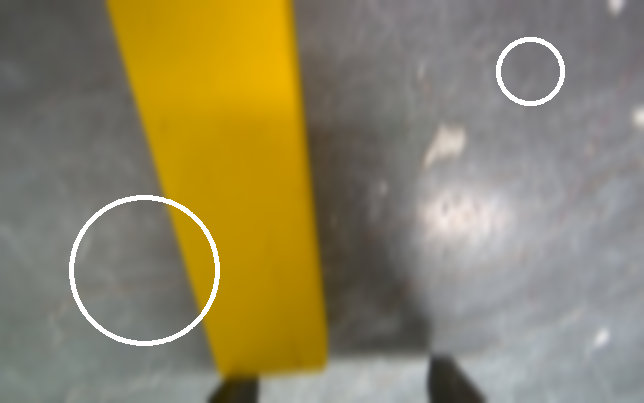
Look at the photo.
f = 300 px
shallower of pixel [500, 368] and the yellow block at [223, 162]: yellow block at [223, 162]
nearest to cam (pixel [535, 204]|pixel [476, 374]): pixel [535, 204]
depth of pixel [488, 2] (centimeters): 6.3
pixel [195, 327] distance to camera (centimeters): 9.5
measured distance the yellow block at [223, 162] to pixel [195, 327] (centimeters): 5.9
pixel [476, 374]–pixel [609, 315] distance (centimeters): 4.7
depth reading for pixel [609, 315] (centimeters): 9.1
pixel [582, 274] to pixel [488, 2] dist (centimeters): 7.9
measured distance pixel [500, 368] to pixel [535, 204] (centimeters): 5.9
